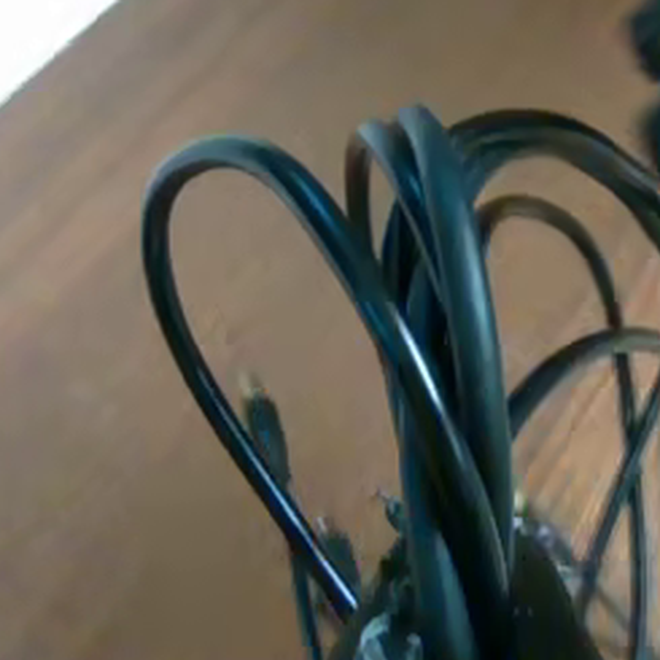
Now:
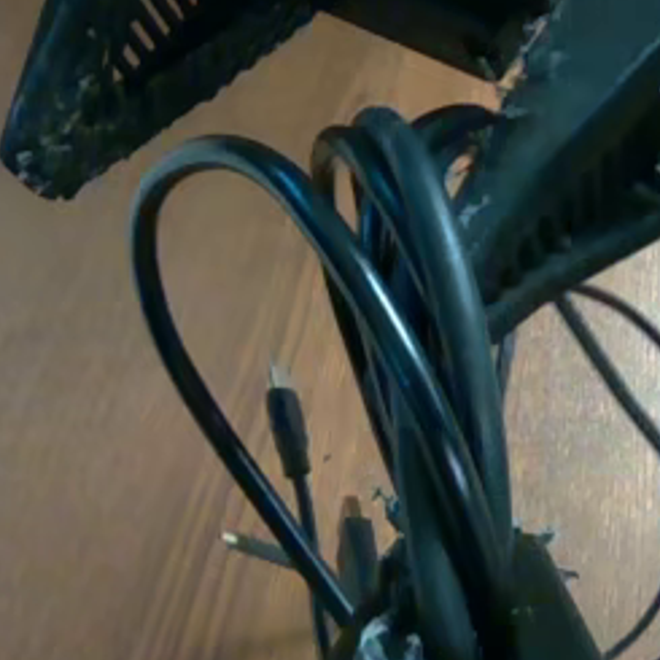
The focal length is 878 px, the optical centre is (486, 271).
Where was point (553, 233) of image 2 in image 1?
moved
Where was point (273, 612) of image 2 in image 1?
hidden
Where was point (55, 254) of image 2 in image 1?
hidden
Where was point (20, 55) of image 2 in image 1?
out of view
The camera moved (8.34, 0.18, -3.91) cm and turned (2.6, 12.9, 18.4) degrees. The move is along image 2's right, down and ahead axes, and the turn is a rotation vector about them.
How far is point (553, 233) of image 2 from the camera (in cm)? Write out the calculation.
In image 1: it moved, so can't triangulate
Depth ≈ 13.8 cm
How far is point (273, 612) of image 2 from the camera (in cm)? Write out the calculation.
In image 1: hidden, so can't triangulate
Depth ≈ 37.2 cm
